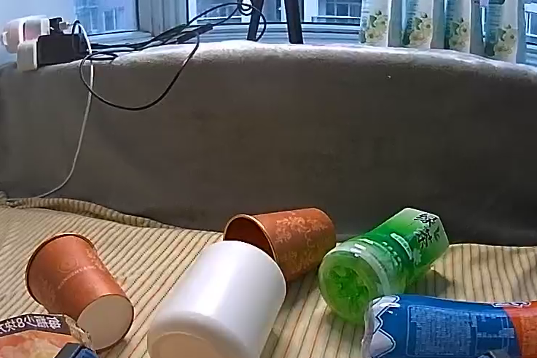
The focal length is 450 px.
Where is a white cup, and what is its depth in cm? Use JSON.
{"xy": [211, 327], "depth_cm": 25.0}
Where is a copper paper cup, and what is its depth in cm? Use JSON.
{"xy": [69, 280], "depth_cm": 30.7}
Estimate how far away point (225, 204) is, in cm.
53.4
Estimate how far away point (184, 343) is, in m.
0.254
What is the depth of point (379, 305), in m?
0.266
